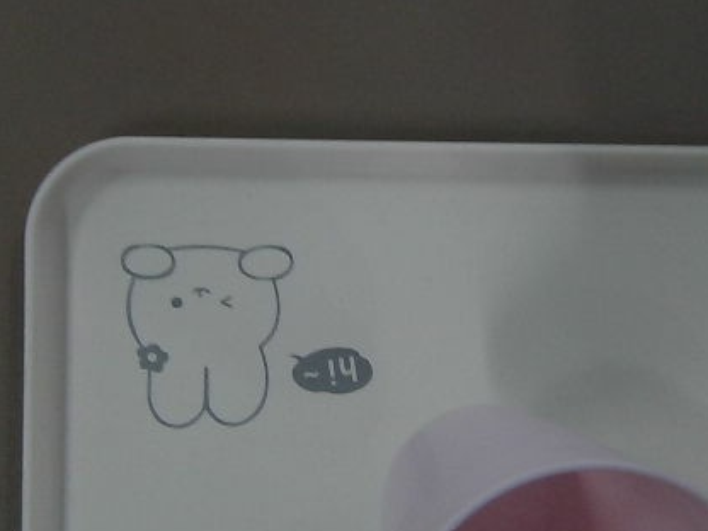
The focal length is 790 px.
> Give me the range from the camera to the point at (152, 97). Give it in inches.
I'd estimate 11.0 inches.
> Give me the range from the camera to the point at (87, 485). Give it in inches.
I'd estimate 11.0 inches.
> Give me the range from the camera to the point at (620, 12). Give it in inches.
I'd estimate 11.6 inches.
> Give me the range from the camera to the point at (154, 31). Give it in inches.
I'd estimate 11.0 inches.
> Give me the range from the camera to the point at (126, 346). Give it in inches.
I'd estimate 11.0 inches.
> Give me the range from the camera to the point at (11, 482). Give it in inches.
I'd estimate 10.9 inches.
